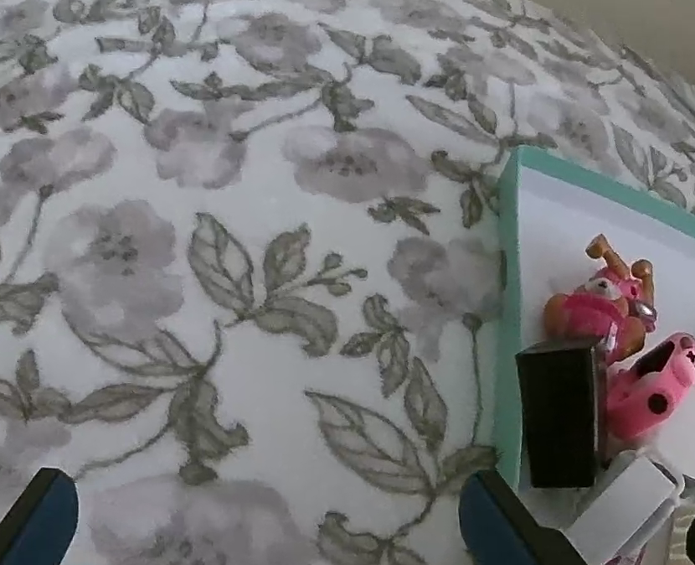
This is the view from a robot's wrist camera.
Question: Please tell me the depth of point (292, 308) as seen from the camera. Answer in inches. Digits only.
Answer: 8.6

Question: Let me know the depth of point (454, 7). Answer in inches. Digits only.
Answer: 15.3

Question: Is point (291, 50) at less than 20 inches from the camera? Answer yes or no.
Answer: Yes

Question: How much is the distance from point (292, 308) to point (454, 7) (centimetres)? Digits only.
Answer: 32.2

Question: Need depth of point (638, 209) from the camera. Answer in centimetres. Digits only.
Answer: 27.3

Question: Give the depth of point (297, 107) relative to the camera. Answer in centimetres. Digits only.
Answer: 28.2

